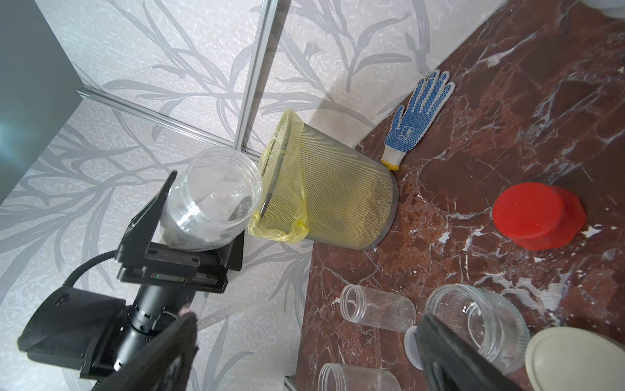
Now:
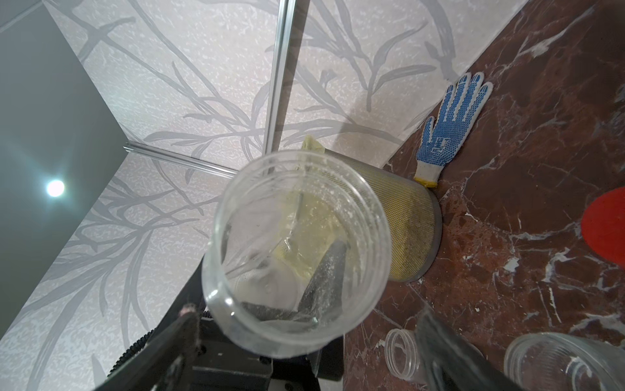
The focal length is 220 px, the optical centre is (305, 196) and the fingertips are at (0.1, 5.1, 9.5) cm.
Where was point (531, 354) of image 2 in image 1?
[445, 301]
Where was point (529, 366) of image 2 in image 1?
[442, 310]
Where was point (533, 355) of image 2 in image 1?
[446, 301]
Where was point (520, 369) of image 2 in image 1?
[436, 310]
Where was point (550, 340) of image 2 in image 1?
[458, 288]
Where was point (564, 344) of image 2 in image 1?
[467, 292]
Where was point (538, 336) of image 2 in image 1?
[451, 286]
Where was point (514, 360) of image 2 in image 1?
[432, 305]
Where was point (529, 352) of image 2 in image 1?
[443, 299]
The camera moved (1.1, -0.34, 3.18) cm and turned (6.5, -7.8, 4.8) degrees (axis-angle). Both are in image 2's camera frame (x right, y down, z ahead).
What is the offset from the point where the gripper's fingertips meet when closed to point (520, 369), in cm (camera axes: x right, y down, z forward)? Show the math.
In image 1: (436, 310)
Lens distortion: small
Without the rotation = (436, 310) rotated by (-6.5, 7.8, -4.8) degrees = (505, 343)
Disparity in y = 343 − 369 = -26 px
Pixels from centre = 343 − 196 = 147 px
Depth = (focal length × move down − pixels from centre × move ahead) / disparity = (220 × (-0.34) − 147 × 3.18) / (-26) = (-74.8 − 467.46) / (-26) = -542.26 / (-26) = 20.9 cm
Right of the camera ≈ 20.6 cm
Down from the camera ≈ 15.3 cm
Offset = (right, down, depth) − fingertips = (20.6, 15.3, 20.9) − (0.1, 5.1, 9.5) = (20.5, 10.2, 11.4) cm
Between the fingers? no
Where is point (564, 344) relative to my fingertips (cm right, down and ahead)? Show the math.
In image 1: (467, 292)
Lens distortion: small
Without the rotation = (467, 292) rotated by (-6.5, 7.8, -4.8) degrees = (542, 320)
Disparity in y = 320 − 344 = -24 px
Pixels from centre = 320 − 196 = 124 px
Depth = (focal length × move down − pixels from centre × move ahead) / disparity = (220 × (-0.34) − 124 × 3.18) / (-24) = (-74.8 − 394.32) / (-24) = -469.12 / (-24) = 19.5 cm
Right of the camera ≈ 23.1 cm
Down from the camera ≈ 12.2 cm
Offset = (right, down, depth) − fingertips = (23.1, 12.2, 19.5) − (0.1, 5.1, 9.5) = (23.0, 7.1, 10.0) cm
Between the fingers? no
